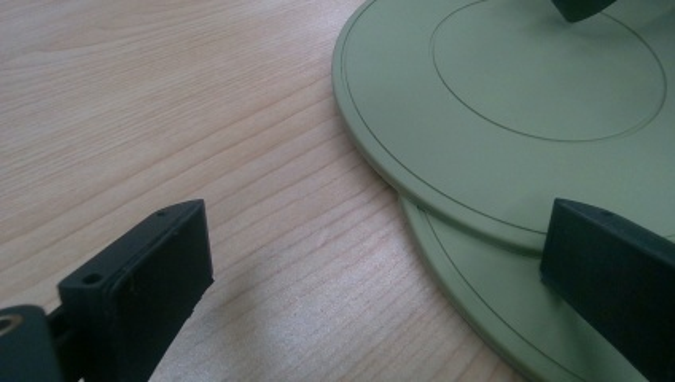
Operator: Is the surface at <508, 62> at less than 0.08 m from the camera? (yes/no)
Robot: no
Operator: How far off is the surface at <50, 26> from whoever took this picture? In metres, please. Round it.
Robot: Maybe 0.18 m.
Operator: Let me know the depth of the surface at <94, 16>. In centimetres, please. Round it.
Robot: Somewhere near 18 cm.
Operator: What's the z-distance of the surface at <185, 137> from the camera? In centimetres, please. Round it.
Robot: I'd estimate 14 cm.
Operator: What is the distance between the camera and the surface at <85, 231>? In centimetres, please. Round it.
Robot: About 12 cm.
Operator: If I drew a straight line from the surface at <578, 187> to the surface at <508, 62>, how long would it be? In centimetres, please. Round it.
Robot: Somewhere around 6 cm.
